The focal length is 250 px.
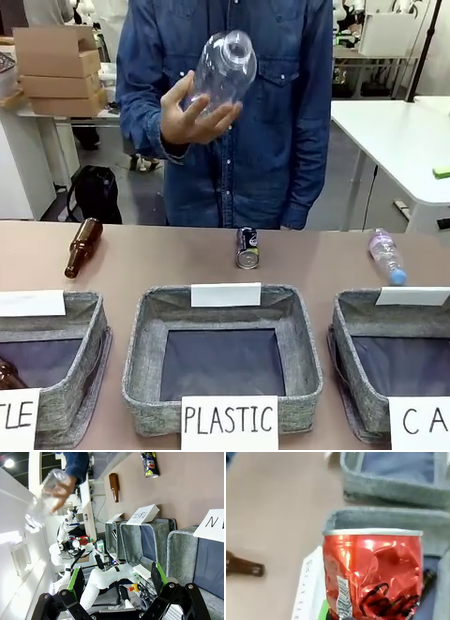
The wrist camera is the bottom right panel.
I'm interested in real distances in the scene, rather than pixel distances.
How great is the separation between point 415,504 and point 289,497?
27.6cm

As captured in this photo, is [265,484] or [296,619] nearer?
[296,619]

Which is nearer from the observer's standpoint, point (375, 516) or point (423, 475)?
point (375, 516)

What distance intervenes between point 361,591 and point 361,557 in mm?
15

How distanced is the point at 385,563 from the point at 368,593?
0.016 m

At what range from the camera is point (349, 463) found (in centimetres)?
49.1

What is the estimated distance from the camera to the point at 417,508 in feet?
1.578

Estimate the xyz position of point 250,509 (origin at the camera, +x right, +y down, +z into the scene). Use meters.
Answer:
(-0.206, -0.066, 0.557)

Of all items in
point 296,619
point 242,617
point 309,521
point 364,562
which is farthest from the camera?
point 309,521

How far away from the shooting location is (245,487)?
23.19 inches

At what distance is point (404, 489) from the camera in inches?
17.00

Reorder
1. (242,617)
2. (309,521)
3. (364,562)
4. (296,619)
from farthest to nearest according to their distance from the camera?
(309,521), (242,617), (296,619), (364,562)

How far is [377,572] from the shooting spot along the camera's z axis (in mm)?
109

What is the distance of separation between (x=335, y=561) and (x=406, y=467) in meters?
0.478

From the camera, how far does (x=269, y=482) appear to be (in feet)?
1.908

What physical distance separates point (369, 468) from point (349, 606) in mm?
474

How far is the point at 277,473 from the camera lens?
1.932ft

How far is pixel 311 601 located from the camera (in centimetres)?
35.9

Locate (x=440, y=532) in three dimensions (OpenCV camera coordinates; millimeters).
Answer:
(171, -8, 389)

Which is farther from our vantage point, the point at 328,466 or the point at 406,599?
the point at 328,466

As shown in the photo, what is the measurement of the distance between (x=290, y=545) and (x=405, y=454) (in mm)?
336

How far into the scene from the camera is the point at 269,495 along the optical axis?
56.4 cm

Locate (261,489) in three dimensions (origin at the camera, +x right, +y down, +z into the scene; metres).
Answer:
(-0.184, -0.113, 0.576)
